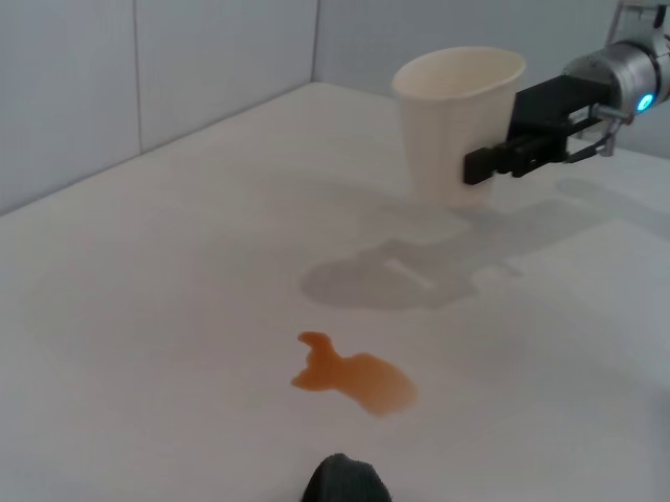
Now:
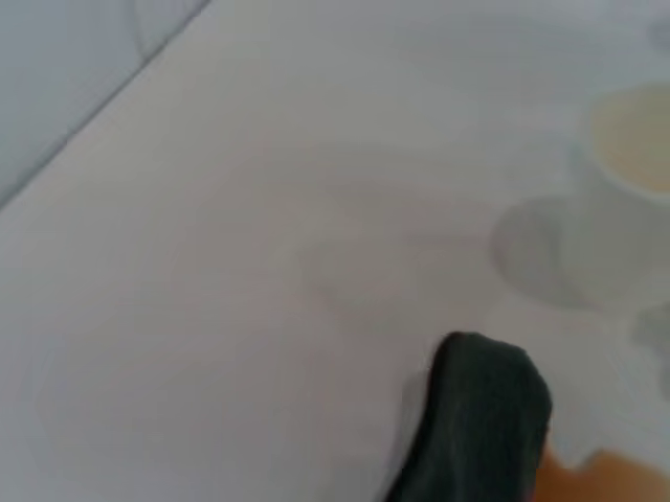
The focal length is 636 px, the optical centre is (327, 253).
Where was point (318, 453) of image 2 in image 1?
[196, 335]
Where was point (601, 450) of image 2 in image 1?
[364, 357]
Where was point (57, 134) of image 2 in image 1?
[75, 173]
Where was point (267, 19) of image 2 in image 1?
[231, 146]
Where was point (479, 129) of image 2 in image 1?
[348, 217]
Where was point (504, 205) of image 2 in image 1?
[349, 252]
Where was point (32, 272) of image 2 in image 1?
[40, 235]
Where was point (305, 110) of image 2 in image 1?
[241, 191]
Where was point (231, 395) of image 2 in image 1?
[150, 305]
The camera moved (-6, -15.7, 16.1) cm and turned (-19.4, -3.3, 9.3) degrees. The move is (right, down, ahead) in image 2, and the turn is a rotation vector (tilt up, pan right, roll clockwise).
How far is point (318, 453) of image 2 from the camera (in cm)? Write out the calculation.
Match in image 1: (196, 335)
Lens distortion: small
Corrected for the turn = (196, 335) rotated by (19.4, 3.3, -9.3) degrees = (230, 136)
Disparity in y = 136 - 453 = -317 px
Pixels from centre = 136 - 253 = -117 px
Depth = (focal length * move down - pixels from centre * move ahead) / disparity = (636 * (-15.7) - (-117) * 16.1) / (-317) = (-9985.2 - (-1883.7)) / (-317) = -8101.5 / (-317) = 25.6 cm
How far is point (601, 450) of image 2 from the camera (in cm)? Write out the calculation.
Match in image 1: (364, 357)
Lens distortion: small
Corrected for the turn = (364, 357) rotated by (19.4, 3.3, -9.3) degrees = (400, 130)
Disparity in y = 130 - 450 = -320 px
Pixels from centre = 130 - 253 = -123 px
Depth = (focal length * move down - pixels from centre * move ahead) / disparity = (636 * (-15.7) - (-123) * 16.1) / (-320) = (-9985.2 - (-1980.3)) / (-320) = -8004.9 / (-320) = 25.0 cm
